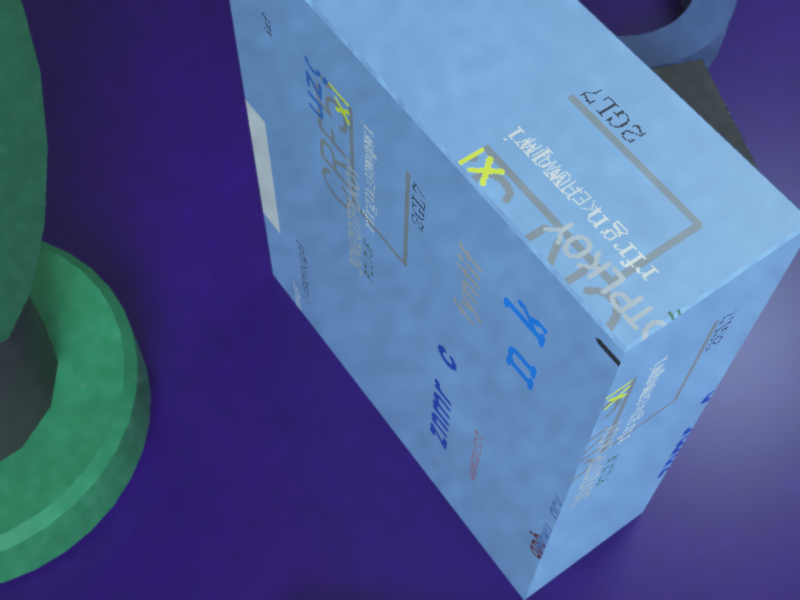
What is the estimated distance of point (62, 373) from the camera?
0.41 meters

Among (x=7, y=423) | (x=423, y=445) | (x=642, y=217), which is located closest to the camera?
(x=642, y=217)

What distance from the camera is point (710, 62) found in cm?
53.0

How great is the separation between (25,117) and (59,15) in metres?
0.24

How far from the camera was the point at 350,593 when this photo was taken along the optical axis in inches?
16.15

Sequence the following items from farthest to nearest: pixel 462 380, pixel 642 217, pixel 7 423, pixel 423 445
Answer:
pixel 423 445, pixel 7 423, pixel 462 380, pixel 642 217

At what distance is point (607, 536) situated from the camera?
418 mm

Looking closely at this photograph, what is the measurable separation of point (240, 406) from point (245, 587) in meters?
0.07

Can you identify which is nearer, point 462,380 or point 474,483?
point 462,380

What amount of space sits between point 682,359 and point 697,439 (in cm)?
17.4

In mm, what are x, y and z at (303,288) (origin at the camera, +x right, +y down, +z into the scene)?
(-37, -4, 443)

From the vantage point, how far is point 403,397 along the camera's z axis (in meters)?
0.40

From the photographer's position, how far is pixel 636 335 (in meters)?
0.24

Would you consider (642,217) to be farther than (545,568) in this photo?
No

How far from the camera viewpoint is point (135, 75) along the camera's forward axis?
52.6cm

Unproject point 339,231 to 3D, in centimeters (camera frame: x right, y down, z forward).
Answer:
(-1.9, -2.2, 36.5)

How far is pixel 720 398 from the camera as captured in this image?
0.45m

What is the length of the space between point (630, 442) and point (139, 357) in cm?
19.8

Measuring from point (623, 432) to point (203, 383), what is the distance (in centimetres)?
20.2

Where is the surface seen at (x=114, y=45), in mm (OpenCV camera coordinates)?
(-133, -118, 535)

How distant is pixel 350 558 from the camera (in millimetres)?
417

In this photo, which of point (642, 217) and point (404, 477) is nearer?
point (642, 217)

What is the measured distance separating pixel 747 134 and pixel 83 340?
300mm
